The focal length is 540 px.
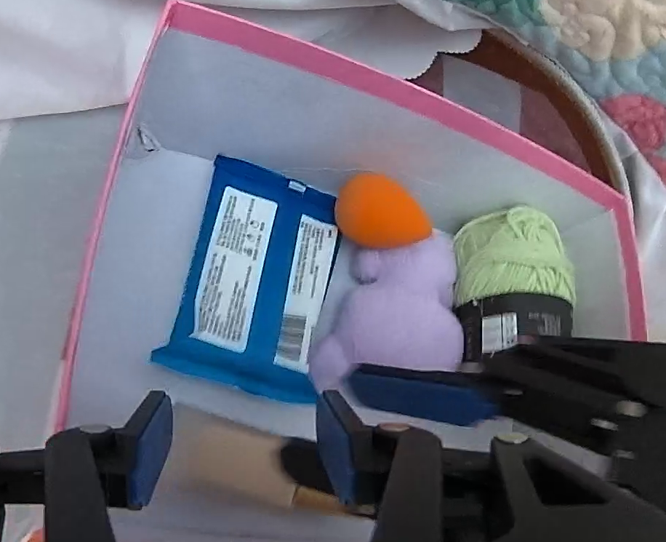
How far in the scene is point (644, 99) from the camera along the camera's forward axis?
0.259 metres

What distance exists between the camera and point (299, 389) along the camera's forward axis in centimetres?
25.7

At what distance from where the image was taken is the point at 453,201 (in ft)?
1.056

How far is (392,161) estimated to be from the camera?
292 mm

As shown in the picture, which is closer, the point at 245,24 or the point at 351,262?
the point at 245,24

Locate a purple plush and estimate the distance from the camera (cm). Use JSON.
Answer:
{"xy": [401, 316], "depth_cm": 28.7}

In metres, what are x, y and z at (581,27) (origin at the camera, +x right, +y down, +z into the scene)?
(0.131, -0.121, 0.236)

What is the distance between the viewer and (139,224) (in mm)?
268

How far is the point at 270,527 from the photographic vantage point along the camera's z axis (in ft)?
0.798

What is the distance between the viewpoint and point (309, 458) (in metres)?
0.235

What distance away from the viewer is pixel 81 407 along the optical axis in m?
0.223

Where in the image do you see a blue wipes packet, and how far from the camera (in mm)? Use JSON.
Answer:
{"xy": [255, 281], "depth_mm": 266}

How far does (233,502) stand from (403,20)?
0.283 m

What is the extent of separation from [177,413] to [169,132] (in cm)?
14.8

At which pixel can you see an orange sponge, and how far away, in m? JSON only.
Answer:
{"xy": [379, 212], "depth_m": 0.285}

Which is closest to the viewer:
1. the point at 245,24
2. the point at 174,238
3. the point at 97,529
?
the point at 97,529

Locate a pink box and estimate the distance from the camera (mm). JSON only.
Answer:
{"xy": [379, 80], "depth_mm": 236}

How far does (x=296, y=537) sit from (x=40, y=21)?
0.927 feet

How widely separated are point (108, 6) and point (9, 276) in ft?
0.474

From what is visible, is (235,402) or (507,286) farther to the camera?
(507,286)

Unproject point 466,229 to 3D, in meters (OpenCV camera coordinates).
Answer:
(0.084, -0.026, 0.332)
